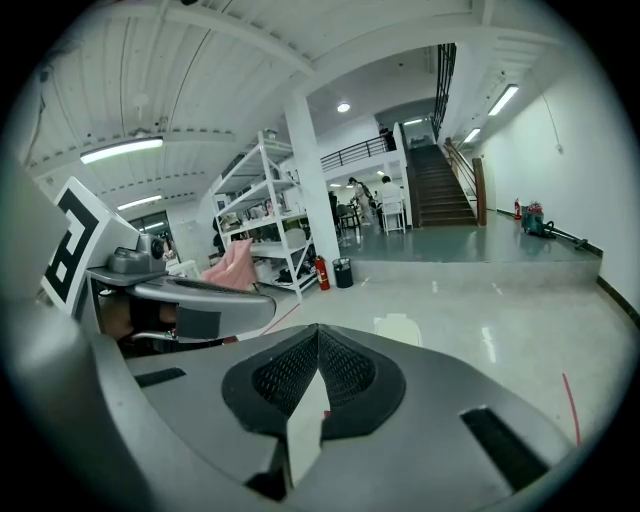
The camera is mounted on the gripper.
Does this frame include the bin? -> yep
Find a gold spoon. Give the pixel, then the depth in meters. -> no gold spoon in this image
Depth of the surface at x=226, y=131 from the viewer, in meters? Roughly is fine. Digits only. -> 2.0
